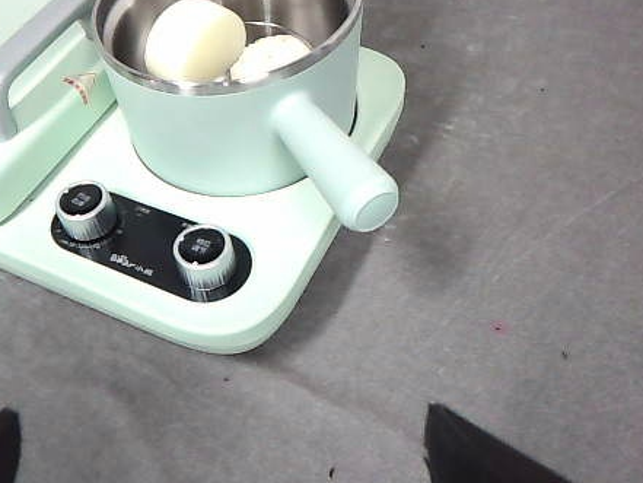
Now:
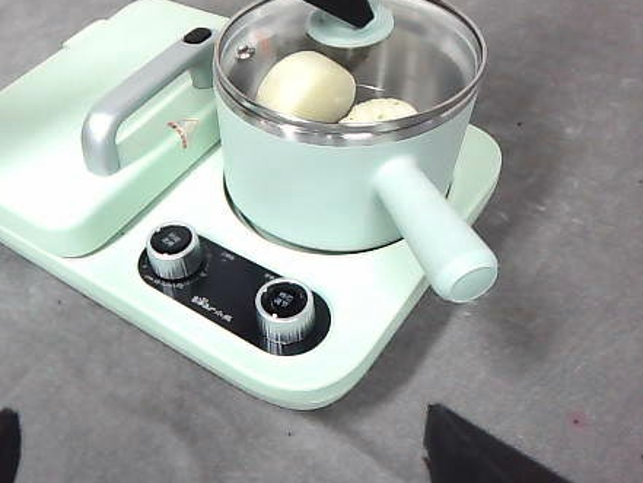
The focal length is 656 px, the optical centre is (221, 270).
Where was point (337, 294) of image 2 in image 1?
[254, 234]
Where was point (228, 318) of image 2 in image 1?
[149, 272]
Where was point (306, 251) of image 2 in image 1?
[218, 196]
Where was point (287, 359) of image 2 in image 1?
[213, 305]
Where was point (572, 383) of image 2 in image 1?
[491, 292]
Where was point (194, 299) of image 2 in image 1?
[113, 258]
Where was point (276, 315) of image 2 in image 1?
[196, 263]
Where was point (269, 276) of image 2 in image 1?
[184, 225]
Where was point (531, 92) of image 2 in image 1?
[431, 13]
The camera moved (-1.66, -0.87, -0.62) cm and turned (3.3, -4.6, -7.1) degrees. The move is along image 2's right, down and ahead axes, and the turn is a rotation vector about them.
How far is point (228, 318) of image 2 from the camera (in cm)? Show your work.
Match in image 1: (149, 272)
Lens distortion: small
Without the rotation = (149, 272) rotated by (-3.3, 4.6, 7.1) degrees = (200, 304)
Shift in x = 200 − 228 = -28 px
Pixels from centre = 200 − 221 = -21 px
Depth = (focal length × move right − pixels from centre × move ahead) / shift = (656 × (-1.66) − (-21) × (-0.62)) / (-28) = (-1088.96 − 13.02) / (-28) = -1101.98 / (-28) = 39.4 cm
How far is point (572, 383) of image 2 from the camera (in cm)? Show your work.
Match in image 1: (491, 292)
Lens distortion: small
Without the rotation = (491, 292) rotated by (-3.3, 4.6, 7.1) degrees = (549, 369)
Shift in x = 549 − 572 = -23 px
Pixels from centre = 549 − 221 = 328 px
Depth = (focal length × move right − pixels from centre × move ahead) / shift = (656 × (-1.66) − 328 × (-0.62)) / (-23) = (-1088.96 − (-203.36)) / (-23) = -885.6 / (-23) = 38.5 cm
